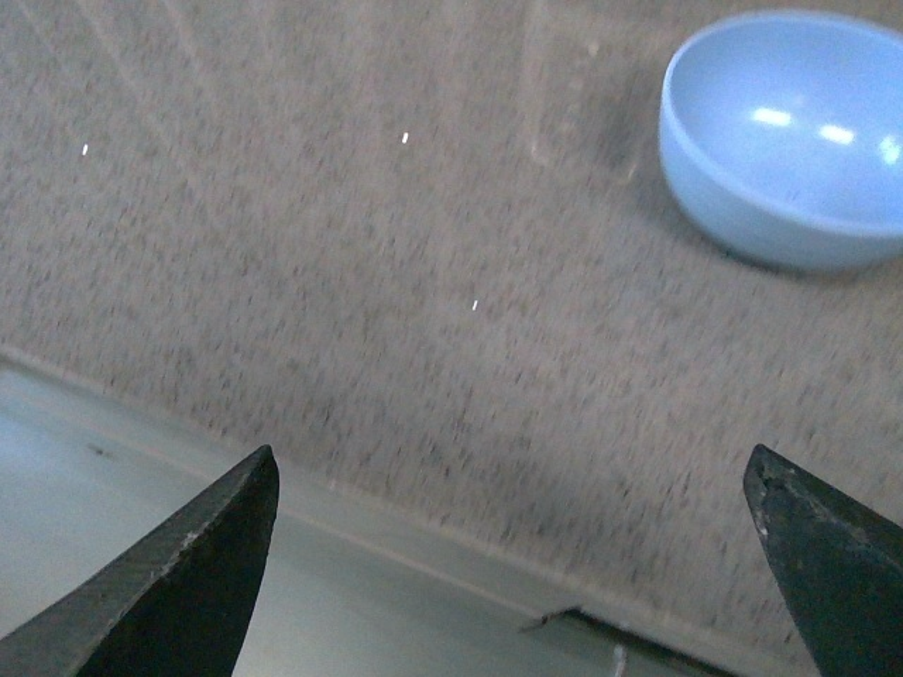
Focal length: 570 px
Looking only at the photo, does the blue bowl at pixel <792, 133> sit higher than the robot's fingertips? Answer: yes
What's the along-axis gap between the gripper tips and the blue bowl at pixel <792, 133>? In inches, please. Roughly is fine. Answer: 9 in
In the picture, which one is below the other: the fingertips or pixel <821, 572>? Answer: pixel <821, 572>
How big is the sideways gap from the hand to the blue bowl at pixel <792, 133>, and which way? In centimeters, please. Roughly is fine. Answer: right 17 cm
